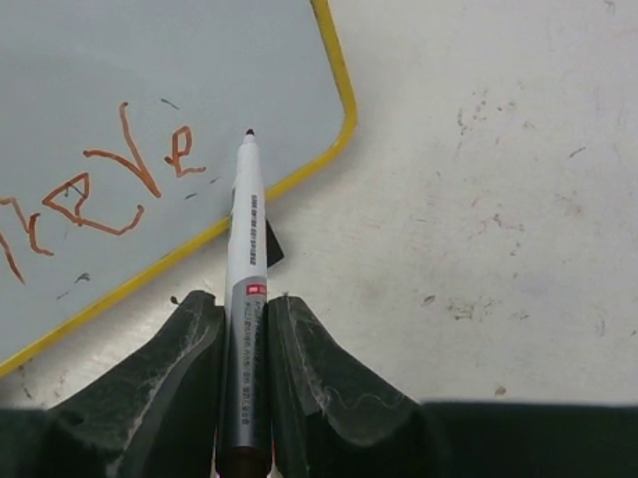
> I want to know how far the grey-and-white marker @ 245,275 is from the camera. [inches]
5.7in
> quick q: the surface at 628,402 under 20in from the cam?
yes
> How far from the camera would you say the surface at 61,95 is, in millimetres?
184mm
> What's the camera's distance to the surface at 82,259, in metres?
0.223m
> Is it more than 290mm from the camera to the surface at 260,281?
no
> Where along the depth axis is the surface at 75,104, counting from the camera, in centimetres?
18.8cm
